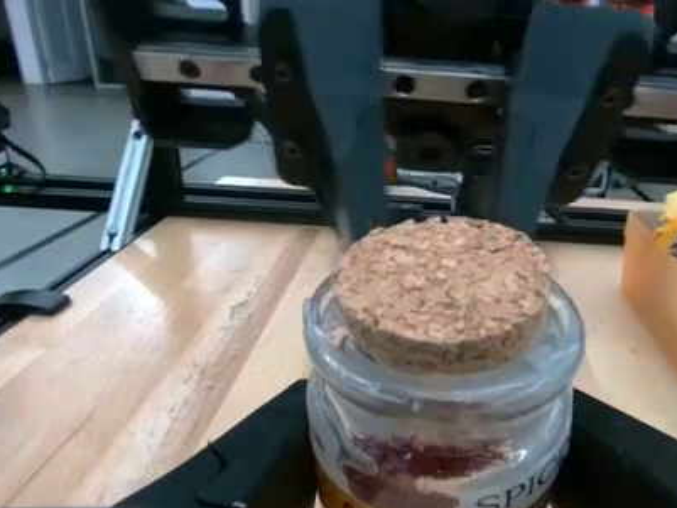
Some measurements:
**Question:** With the gripper camera view in mind, would the cork stopper be wider than 0.01 meters?
**Answer:** yep

**Question:** Assuming the camera doesn't move, which way should the cork-stoppered spice jar be pushed sideways so it sits in the horizontal centre of the image?
**Answer:** left

**Question:** If the camera stays put, does the cork stopper need to go right or left to end up horizontally centred?
**Answer:** left

